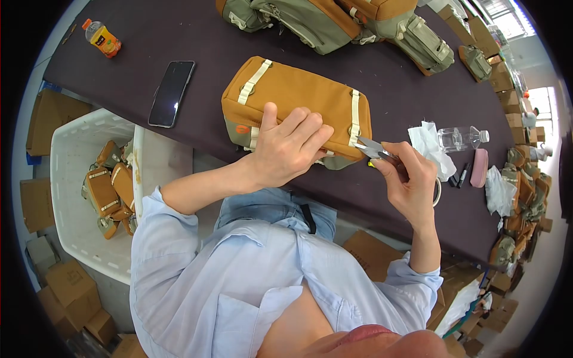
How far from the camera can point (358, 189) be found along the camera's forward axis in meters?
0.391

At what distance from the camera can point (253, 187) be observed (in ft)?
0.854

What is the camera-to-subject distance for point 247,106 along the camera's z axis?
20.2 cm

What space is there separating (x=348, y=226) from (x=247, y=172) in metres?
1.106

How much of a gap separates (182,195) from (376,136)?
1.369ft

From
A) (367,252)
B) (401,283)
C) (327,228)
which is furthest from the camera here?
(367,252)

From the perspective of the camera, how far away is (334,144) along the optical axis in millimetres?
228

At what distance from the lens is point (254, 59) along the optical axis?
0.775ft

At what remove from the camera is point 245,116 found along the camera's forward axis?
211mm

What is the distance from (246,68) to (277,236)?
0.251 metres

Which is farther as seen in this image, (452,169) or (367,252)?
(367,252)

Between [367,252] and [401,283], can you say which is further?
[367,252]

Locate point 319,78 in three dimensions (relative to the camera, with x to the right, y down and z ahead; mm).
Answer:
(40, -159, 262)

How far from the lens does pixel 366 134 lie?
23.2 centimetres

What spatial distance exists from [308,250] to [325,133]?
174 mm

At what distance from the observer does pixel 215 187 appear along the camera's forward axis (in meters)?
0.257

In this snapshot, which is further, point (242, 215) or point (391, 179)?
point (242, 215)

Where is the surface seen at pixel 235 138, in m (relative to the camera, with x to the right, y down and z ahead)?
(-0.090, -0.060, 0.268)

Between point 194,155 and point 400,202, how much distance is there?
1105mm

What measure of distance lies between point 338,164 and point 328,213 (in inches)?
13.22

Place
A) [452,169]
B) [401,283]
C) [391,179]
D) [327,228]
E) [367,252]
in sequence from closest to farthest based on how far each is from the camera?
[391,179], [401,283], [452,169], [327,228], [367,252]

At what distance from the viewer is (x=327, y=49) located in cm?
31.2

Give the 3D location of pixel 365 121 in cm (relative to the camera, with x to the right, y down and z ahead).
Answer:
(10.3, -8.1, 24.2)
